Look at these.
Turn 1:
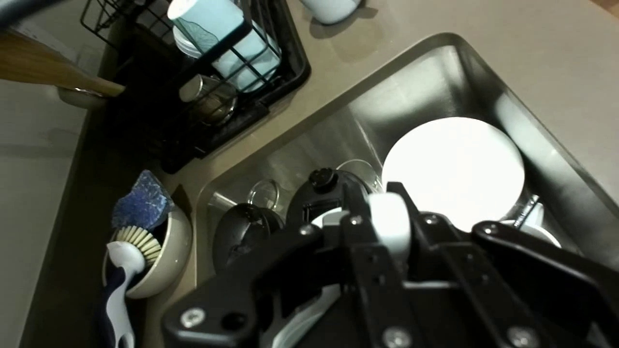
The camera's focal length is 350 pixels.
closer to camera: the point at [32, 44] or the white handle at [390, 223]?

the white handle at [390, 223]

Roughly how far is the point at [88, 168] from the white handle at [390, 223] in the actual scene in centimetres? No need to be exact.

approx. 55 centimetres

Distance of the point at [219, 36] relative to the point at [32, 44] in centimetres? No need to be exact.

approx. 20 centimetres

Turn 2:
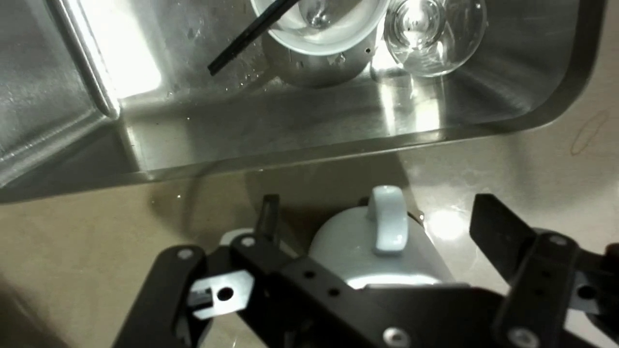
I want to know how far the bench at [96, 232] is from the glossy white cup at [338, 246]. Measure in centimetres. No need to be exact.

approx. 17 centimetres

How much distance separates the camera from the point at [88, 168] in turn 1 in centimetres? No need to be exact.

approx. 54 centimetres

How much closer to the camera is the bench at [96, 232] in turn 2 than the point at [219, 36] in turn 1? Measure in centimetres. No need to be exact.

20 centimetres

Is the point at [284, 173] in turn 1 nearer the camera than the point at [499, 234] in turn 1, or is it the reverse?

the point at [499, 234] in turn 1

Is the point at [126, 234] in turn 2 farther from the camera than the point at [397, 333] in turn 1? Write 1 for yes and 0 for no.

1

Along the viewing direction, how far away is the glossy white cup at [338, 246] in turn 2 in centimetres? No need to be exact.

approx. 18 centimetres

